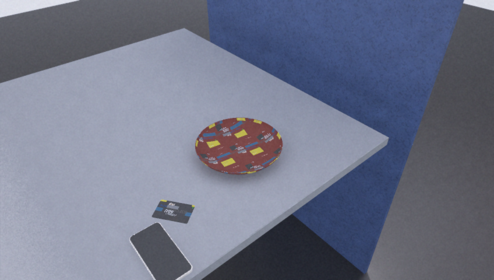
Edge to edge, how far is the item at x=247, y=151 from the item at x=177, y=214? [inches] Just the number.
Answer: 4.1
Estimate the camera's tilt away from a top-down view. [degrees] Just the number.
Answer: 51
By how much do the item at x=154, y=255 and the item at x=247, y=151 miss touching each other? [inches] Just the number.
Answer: 7.3
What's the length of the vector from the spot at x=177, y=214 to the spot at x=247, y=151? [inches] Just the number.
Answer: 10.6
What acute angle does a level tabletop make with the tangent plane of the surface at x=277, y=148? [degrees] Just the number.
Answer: 35
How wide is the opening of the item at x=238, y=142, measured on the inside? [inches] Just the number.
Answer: 9.2
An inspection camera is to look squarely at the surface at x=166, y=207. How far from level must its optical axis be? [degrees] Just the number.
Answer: 90
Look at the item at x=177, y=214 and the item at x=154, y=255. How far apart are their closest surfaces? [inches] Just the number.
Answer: 0.6
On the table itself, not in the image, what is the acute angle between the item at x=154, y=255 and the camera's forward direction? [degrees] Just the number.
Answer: 38
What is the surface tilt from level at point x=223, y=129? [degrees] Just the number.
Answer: 29
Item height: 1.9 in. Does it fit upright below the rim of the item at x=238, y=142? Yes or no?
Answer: No.
